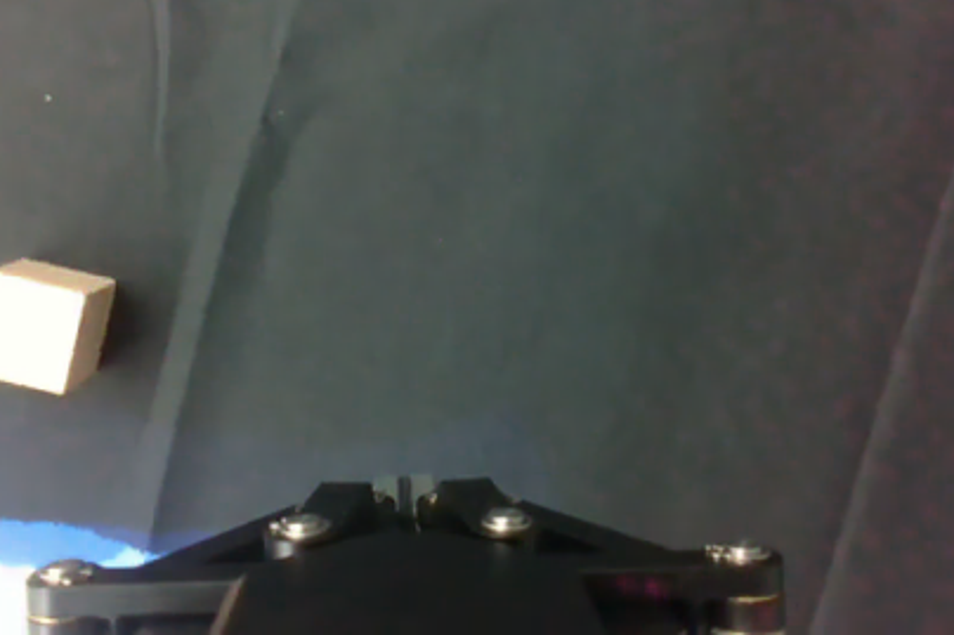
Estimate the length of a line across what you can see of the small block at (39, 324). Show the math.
Actual span ≈ 3.6 cm
Edges: (25, 385), (53, 265)
Span in the image = √((53 - 25)² + (385 - 265)²) = 123 px
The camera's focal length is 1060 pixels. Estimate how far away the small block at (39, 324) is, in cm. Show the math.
Depth = focal length · actual span / span in the image = 1060 · 3.6 / 123 = 31.0 cm
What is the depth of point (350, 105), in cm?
32.7
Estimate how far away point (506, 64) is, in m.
0.32
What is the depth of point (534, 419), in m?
0.33
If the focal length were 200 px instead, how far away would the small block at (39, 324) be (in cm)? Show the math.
Depth = focal length · actual span / span in the image = 200 · 3.6 / 123 = 5.9 cm
